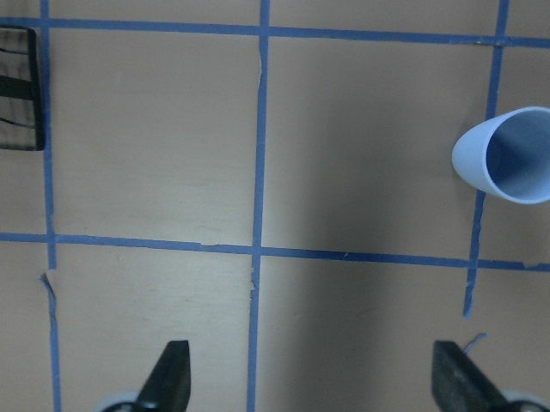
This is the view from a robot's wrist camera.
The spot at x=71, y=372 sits 48.6 centimeters from the camera.
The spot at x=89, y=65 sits 43.5 centimeters from the camera.
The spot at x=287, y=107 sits 43.0 centimeters from the camera.
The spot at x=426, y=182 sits 43.2 centimeters from the camera.
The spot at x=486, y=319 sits 44.9 centimeters from the camera.
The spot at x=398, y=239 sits 44.2 centimeters from the camera.
